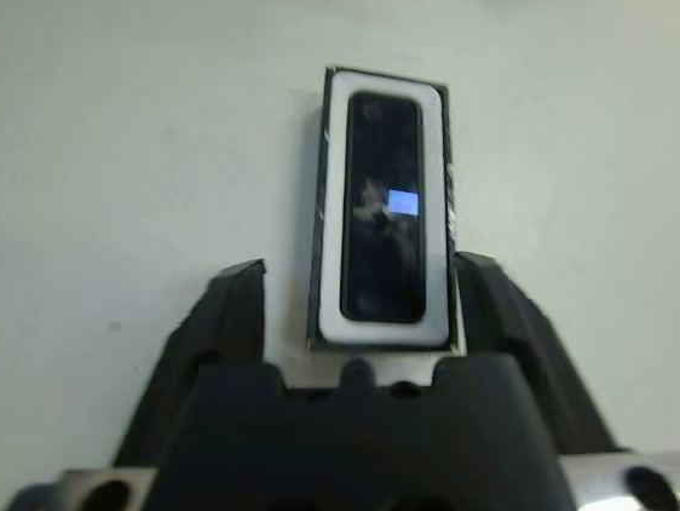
What distance separates point column 570, row 217 from the camera, in cm? No need to be exact. Write numbers in words. sixteen centimetres
Seen from the camera, which is farther off, point column 356, row 136 or point column 548, row 208? point column 548, row 208
is point column 53, row 103 further away than 6.9 centimetres from cam yep
Point column 117, row 288 and point column 597, row 310: which is further from the camera? point column 597, row 310
Tell me the distance between the camera and point column 55, row 184. (in cm) No need to be exact. Write numbers in words. thirteen centimetres
